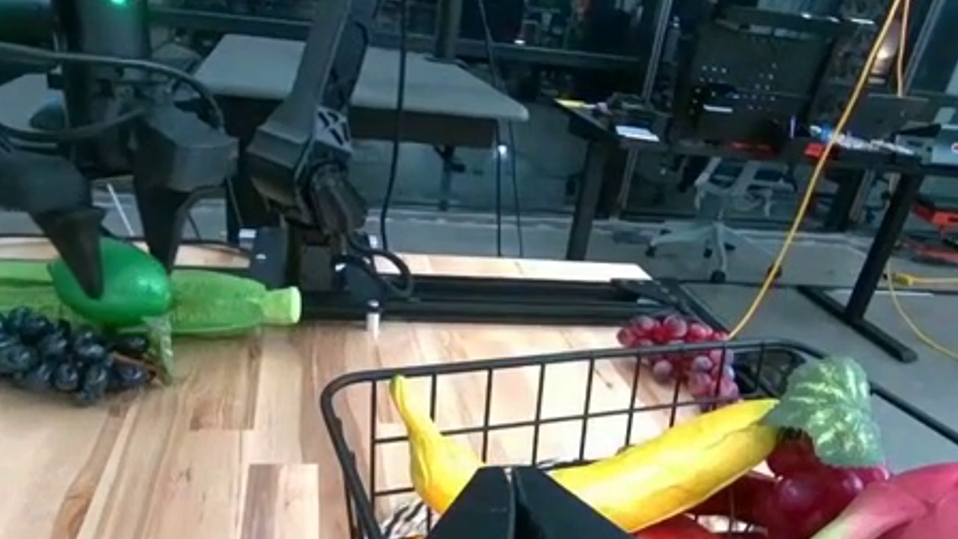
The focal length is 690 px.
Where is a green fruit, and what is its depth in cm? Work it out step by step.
Position in the image: (135, 298)
Edges: (70, 307), (158, 263)
Size in the image = √((158 - 70)² + (307 - 263)²) = 98 px
Physical size ≈ 6.6 cm
Depth = focal length · physical size / size in the image = 690 · 6.6 / 98 = 46.5 cm
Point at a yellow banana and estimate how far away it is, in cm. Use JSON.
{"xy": [649, 482], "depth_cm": 31.1}
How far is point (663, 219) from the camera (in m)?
3.544
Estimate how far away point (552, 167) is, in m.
3.524
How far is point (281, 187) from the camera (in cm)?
57.6
